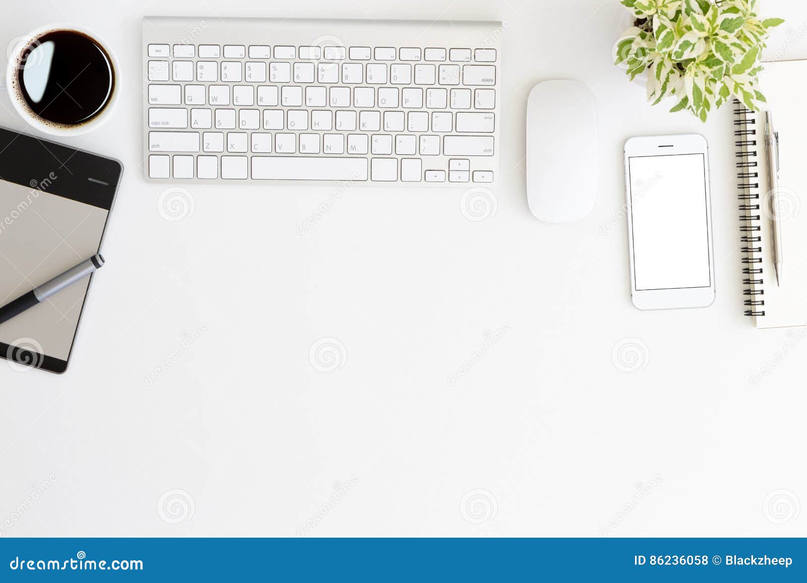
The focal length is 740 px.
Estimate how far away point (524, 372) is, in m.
0.626
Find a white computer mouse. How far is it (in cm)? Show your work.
Location: (561, 151)
Edge pixels: (561, 80), (561, 221)
Span in pixels = 221 - 80 = 141 px
Actual span ≈ 11.3 cm
Depth = focal length · actual span / span in pixels = 740 · 11.3 / 141 = 59.3 cm
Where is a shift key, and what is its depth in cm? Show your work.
Location: (173, 141)
Edge pixels: (149, 141), (198, 141)
Span in pixels = 198 - 149 = 49 px
Actual span ≈ 4.0 cm
Depth = focal length · actual span / span in pixels = 740 · 4.0 / 49 = 60.4 cm
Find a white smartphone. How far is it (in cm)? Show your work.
Location: (670, 221)
Edge pixels: (665, 135), (673, 308)
Span in pixels = √((673 - 665)² + (308 - 135)²) = 173 px
Actual span ≈ 14.2 cm
Depth = focal length · actual span / span in pixels = 740 · 14.2 / 173 = 60.7 cm
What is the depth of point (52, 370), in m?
0.610
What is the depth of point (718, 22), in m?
0.522
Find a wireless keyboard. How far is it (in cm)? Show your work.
Location: (322, 102)
Edge pixels: (145, 96), (499, 104)
Span in pixels = √((499 - 145)² + (104 - 96)²) = 354 px
Actual span ≈ 28.0 cm
Depth = focal length · actual span / span in pixels = 740 · 28.0 / 354 = 58.5 cm
